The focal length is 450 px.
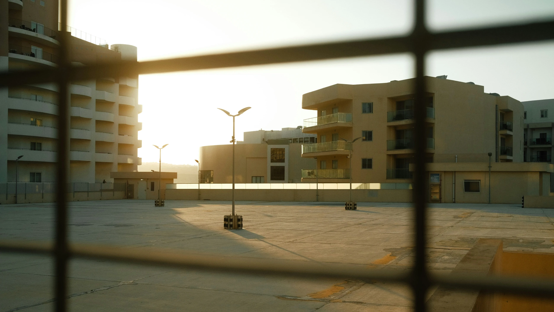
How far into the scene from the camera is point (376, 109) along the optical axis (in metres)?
49.7

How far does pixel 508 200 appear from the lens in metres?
41.2

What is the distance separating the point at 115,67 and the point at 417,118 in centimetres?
119

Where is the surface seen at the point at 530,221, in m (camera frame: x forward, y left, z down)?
(23.08, -12.88, 3.35)

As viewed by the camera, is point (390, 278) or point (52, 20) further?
point (52, 20)

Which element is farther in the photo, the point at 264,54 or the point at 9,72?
the point at 9,72

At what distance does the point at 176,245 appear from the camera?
1531cm

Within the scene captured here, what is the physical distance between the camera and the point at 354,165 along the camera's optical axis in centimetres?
5172

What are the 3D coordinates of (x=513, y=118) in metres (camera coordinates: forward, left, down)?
(53.53, -27.95, -4.46)

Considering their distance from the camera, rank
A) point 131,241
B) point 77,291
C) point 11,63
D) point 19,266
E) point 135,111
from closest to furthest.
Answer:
point 11,63 < point 77,291 < point 19,266 < point 131,241 < point 135,111

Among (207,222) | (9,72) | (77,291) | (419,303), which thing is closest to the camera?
(419,303)

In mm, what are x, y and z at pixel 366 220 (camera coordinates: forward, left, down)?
(24906, -4938, 3535)

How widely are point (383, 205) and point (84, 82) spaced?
3910cm

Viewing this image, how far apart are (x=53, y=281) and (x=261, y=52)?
4.51 feet

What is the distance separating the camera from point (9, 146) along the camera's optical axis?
156 ft

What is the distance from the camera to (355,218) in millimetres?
26359

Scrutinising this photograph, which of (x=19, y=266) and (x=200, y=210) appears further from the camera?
(x=200, y=210)

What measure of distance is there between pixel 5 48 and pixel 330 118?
4408cm

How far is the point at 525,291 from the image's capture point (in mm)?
1076

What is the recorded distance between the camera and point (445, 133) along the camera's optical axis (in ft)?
143

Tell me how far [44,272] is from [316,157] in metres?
47.2

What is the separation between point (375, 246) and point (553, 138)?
200 ft

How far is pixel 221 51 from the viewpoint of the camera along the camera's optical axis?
1.62 meters
